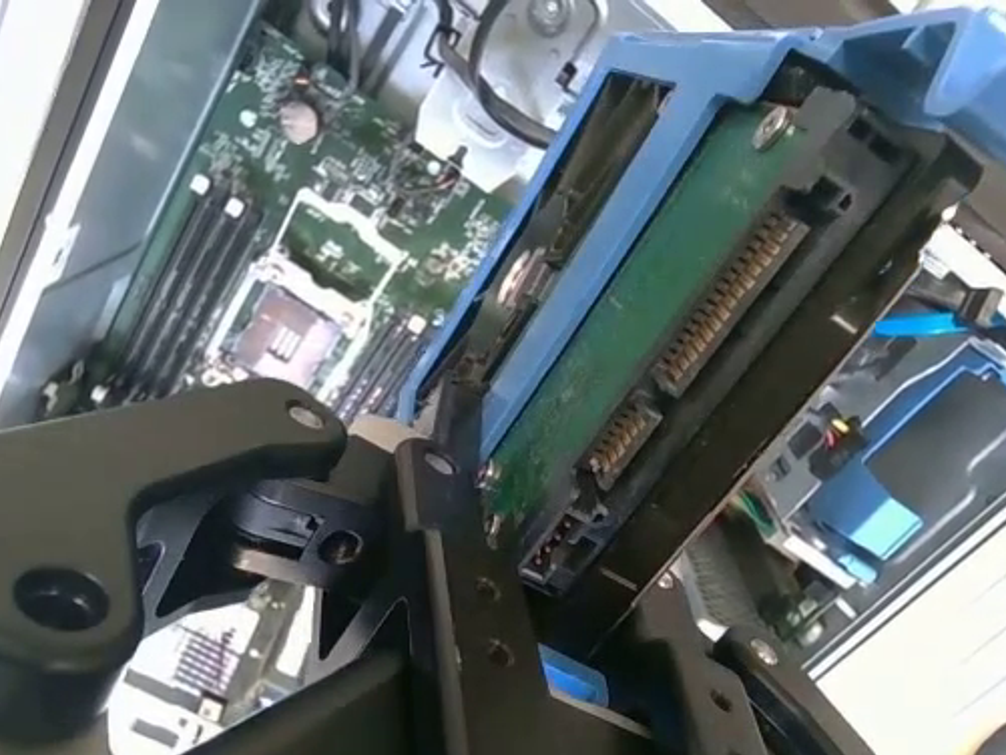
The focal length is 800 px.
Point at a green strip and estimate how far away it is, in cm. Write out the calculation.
Pixel: (723, 185)
Edge pixels: (504, 515), (752, 146)
Size in the image = sqrt((752 - 504)^2 + (515 - 146)^2) = 445 px
True size ≈ 6.2 cm
Depth = focal length * true size / size in the image = 800 * 6.2 / 445 = 11.1 cm
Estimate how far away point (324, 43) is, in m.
0.428
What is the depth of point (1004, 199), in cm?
29.2
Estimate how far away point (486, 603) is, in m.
0.090
